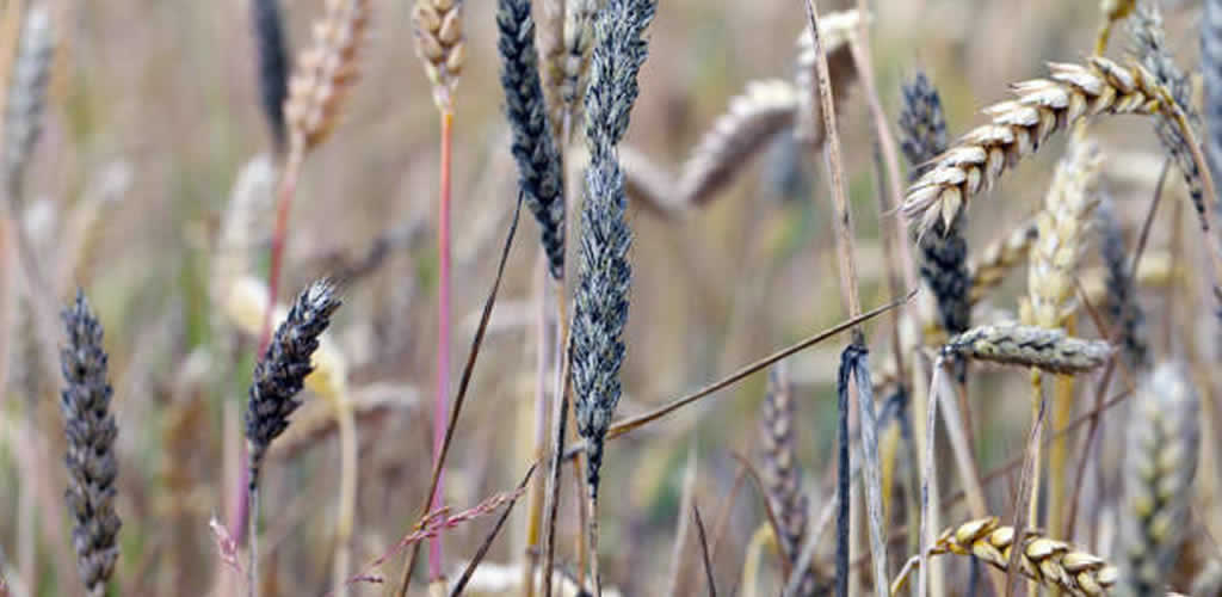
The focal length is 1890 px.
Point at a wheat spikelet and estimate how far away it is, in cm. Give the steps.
Pixel: (944, 241)
Edge pixels: (914, 78), (956, 332)
Apparent size = sqrt((956 - 914)^2 + (332 - 78)^2) = 257 px
True size: about 9.1 cm
Depth = focal length * true size / apparent size = 1890 * 9.1 / 257 = 66.9 cm
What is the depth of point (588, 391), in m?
0.56
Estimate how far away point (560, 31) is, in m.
0.63
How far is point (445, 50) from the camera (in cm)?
66.3
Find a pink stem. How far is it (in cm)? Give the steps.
Pixel: (444, 345)
Edge pixels: (437, 577), (448, 110)
Apparent size = sqrt((448 - 437)^2 + (577 - 110)^2) = 467 px
True size: about 16.5 cm
Depth = focal length * true size / apparent size = 1890 * 16.5 / 467 = 66.8 cm
